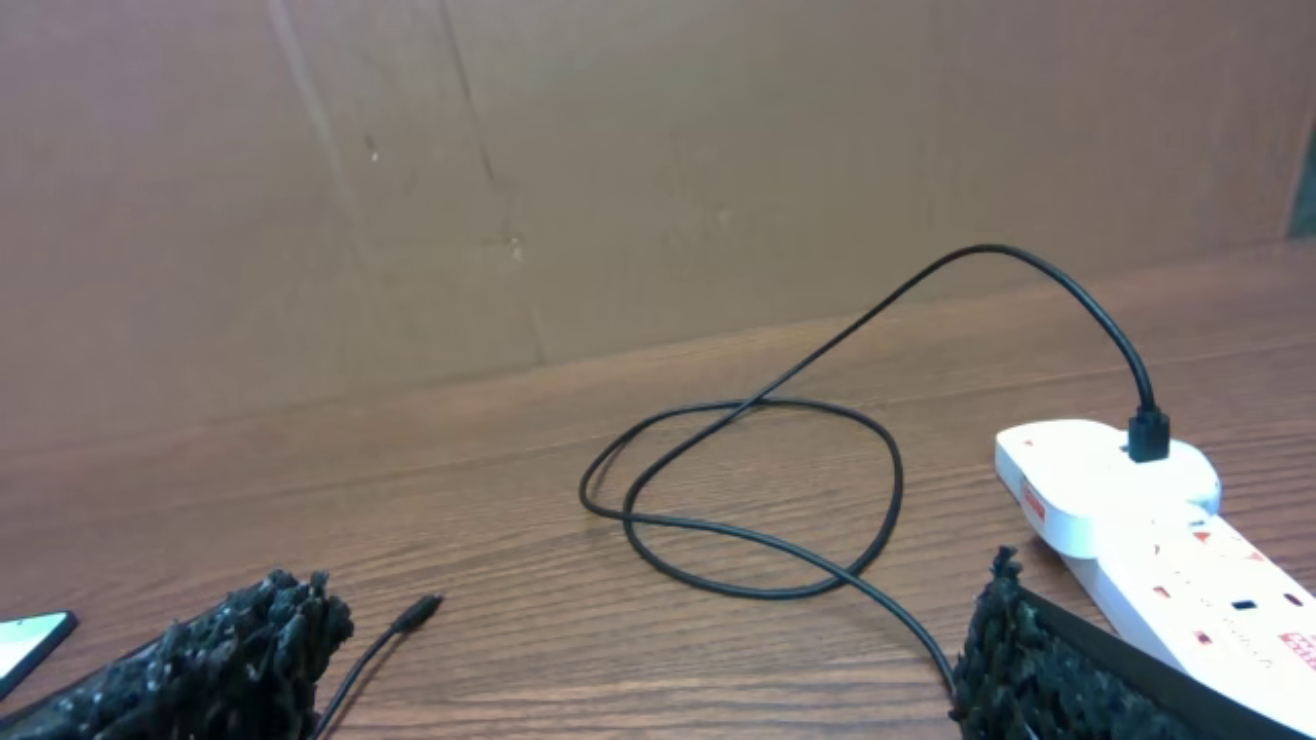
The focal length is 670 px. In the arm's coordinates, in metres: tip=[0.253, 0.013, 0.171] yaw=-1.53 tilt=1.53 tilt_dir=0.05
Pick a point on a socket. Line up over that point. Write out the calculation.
Socket: at (1152, 504)
Spot straight below the gripper: below the image
Gap right in the image ≈ 0.180 m
Gap up in the image ≈ 0.149 m
Image right, in the arm's axes = (cos(yaw), sin(yaw)) = (cos(-1.53), sin(-1.53)) = (0.041, -0.999)
Image up, in the arm's axes = (-sin(yaw), cos(yaw)) = (0.999, 0.041)
Move = gap right × image right + gap up × image up = 0.180 × (0.041, -0.999) + 0.149 × (0.999, 0.041) = (0.156, -0.174) m
Goal = tip + move = (0.253, 0.013) + (0.156, -0.174) = (0.409, -0.161) m
Length of the move = √(0.156² + (-0.174)²) = 0.234 m
Lined up already (within 0.02 m)? 0.234 ≥ 0.02, so no
